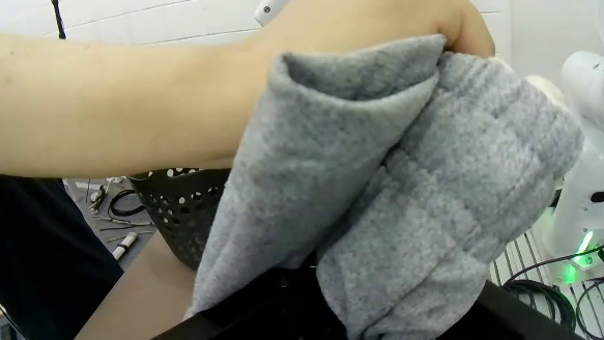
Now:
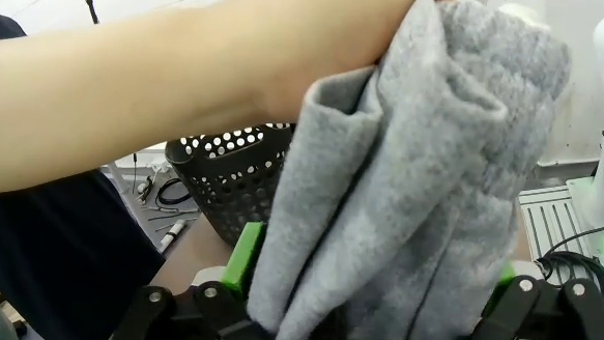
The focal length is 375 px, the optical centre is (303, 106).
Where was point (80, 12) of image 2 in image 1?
[42, 12]
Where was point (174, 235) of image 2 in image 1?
[126, 248]
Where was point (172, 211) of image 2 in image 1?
[124, 223]
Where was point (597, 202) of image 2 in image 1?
[557, 232]
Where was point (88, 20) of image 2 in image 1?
[51, 21]
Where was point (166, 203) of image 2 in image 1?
[118, 214]
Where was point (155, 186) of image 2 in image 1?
[108, 196]
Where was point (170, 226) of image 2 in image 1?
[122, 238]
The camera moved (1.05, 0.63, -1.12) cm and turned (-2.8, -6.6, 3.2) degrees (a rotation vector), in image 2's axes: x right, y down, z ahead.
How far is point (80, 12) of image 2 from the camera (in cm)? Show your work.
Match in image 1: (42, 12)
Lens distortion: too large to triangulate
Depth ≈ 228.2 cm
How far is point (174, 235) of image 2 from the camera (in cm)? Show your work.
Match in image 1: (126, 248)
Lens distortion: too large to triangulate
Depth ≈ 202.2 cm
